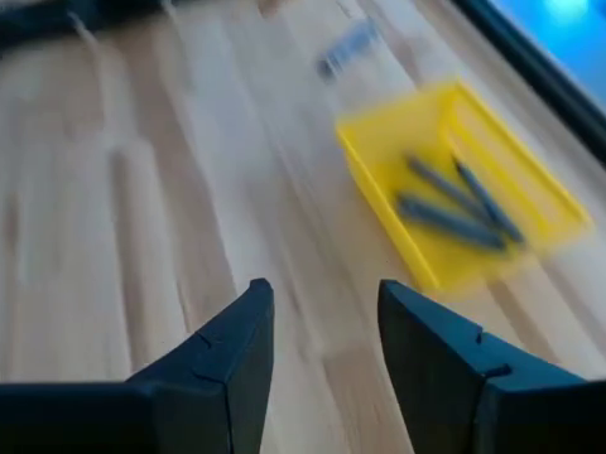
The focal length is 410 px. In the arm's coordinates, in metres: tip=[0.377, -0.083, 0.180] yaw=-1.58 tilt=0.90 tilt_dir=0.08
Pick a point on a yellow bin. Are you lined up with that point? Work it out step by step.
Yellow bin: pixel (438, 125)
Going straight down, the gripper lands at: (342, 400)
Gap right in the picture ≈ 0.095 m
Gap up in the picture ≈ 0.215 m
Picture right, in the arm's axes = (cos(yaw), sin(yaw)) = (cos(-1.58), sin(-1.58)) = (-0.009, -1.000)
Picture up, in the arm's axes = (-sin(yaw), cos(yaw)) = (1.000, -0.009)
Move = gap right × picture right + gap up × picture up = 0.095 × (-0.009, -1.000) + 0.215 × (1.000, -0.009) = (0.214, -0.097) m
Goal = tip + move = (0.377, -0.083) + (0.214, -0.097) = (0.591, -0.180) m
Distance to move = √(0.214² + (-0.097)²) = 0.235 m
Lined up (within 0.02 m)? 0.235 ≥ 0.02, so no
